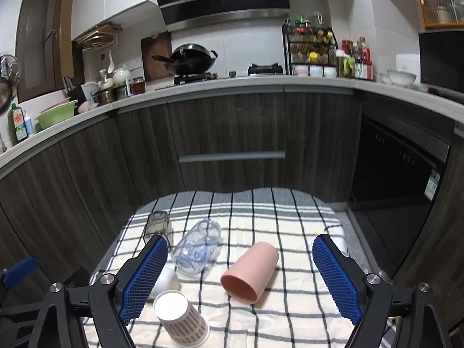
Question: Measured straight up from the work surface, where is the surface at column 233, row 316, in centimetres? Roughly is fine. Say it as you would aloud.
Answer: Zero centimetres

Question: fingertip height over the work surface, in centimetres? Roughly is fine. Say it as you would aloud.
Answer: Twenty-five centimetres

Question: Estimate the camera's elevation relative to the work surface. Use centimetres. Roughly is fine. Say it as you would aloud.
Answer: Thirty-four centimetres

